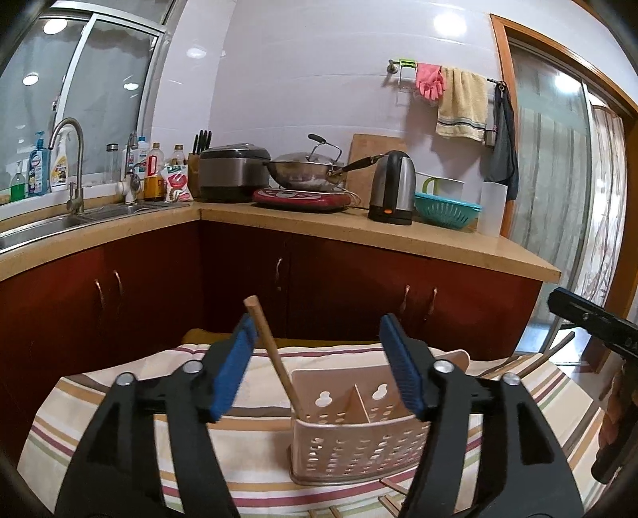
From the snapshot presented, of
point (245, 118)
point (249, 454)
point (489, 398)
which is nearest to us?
point (489, 398)

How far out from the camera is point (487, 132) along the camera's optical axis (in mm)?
792

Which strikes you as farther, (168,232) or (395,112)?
(395,112)

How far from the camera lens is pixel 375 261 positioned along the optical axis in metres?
0.606

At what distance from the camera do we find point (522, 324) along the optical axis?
50.6 cm

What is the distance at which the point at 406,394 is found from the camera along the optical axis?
7.6cm

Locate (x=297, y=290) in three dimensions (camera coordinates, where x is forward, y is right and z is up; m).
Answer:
(0.706, -0.065, -0.094)

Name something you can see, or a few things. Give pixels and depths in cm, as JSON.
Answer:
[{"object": "counter", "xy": [399, 231], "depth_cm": 61.4}, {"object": "wooden chopstick", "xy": [271, 351], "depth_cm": 11.1}, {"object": "perforated utensil holder", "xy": [359, 442], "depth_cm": 15.2}, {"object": "kettle", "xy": [393, 187], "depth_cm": 68.3}, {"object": "teal colander", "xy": [447, 209], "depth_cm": 76.3}, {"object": "wok", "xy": [307, 169], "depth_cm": 80.3}]

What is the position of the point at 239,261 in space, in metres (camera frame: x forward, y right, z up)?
(0.756, -0.256, -0.011)

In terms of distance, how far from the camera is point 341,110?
3.438ft

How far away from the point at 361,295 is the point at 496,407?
1.934 feet

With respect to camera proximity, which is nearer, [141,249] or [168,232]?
[141,249]

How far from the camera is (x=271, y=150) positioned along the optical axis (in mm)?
1220

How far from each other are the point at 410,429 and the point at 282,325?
2.094ft

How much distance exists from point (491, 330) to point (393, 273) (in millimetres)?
342

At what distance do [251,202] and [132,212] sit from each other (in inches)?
17.80

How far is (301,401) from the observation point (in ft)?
0.643

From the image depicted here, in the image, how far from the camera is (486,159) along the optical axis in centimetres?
87.7
